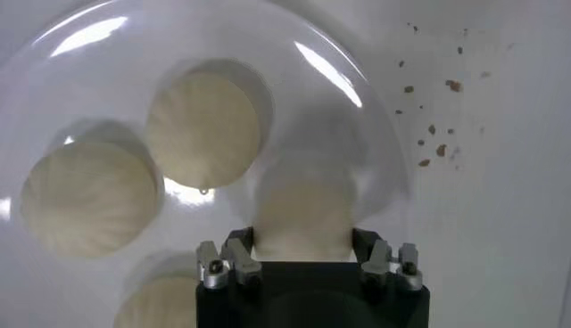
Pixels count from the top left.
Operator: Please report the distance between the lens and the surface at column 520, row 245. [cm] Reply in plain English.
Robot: The distance from the camera to the surface at column 520, row 245 is 27.2 cm.
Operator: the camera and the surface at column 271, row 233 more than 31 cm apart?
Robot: no
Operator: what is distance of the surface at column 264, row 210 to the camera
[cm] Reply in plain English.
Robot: Looking through the camera, the surface at column 264, row 210 is about 22.8 cm away.
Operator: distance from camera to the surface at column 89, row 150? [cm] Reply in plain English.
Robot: The distance between the lens and the surface at column 89, row 150 is 20.1 cm.
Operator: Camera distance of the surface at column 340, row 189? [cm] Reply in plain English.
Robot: Looking through the camera, the surface at column 340, row 189 is about 24.0 cm away.
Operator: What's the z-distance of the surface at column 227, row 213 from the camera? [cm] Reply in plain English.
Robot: The z-distance from the camera to the surface at column 227, row 213 is 23.3 cm.
